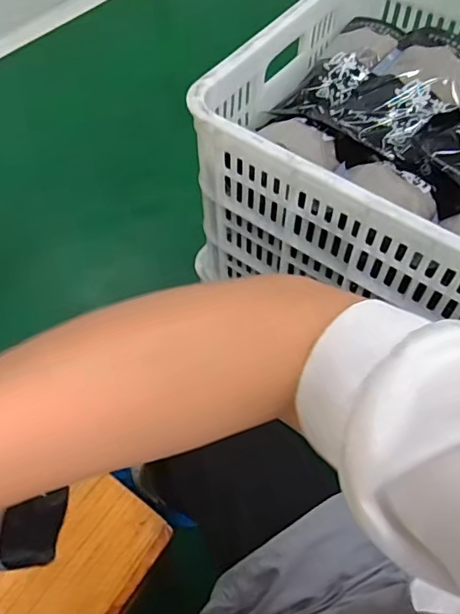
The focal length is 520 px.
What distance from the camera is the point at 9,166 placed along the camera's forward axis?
2190mm

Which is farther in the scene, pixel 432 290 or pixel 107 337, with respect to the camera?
pixel 432 290

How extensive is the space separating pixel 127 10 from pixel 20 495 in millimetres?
2247

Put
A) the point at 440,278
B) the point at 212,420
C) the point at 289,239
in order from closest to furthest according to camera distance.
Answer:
the point at 212,420, the point at 440,278, the point at 289,239

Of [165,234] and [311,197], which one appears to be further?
[165,234]

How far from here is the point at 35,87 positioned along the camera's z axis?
2.12 meters

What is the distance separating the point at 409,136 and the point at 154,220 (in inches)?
71.02

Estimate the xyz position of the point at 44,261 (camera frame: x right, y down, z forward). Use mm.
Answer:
(-832, -208, 2320)

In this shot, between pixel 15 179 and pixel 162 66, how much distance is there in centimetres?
79.9

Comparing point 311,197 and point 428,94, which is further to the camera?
point 428,94

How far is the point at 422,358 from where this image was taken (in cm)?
20.5

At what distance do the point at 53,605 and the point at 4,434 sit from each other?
41.4cm

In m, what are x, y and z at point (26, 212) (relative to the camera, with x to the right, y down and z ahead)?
(-0.897, -0.418, 2.258)

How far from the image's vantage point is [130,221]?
2.34 meters

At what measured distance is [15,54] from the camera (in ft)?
6.68

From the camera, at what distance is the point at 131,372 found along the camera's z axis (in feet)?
0.83

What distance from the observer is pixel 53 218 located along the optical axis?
2.30 metres

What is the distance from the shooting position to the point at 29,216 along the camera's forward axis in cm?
226.7

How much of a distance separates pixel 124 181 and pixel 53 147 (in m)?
0.34

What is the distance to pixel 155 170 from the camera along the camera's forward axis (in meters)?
2.27

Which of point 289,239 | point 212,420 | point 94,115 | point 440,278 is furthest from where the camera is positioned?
point 94,115

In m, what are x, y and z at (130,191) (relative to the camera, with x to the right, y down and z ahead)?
(-0.451, -0.521, 2.310)

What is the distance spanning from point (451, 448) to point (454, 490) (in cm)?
1.4
